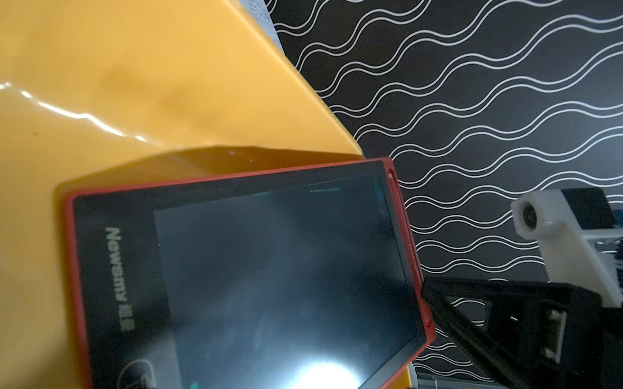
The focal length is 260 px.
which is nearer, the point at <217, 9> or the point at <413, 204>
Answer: It's the point at <217, 9>.
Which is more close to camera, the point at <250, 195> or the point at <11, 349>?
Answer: That's the point at <11, 349>.
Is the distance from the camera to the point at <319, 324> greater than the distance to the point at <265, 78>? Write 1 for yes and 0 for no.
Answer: 1
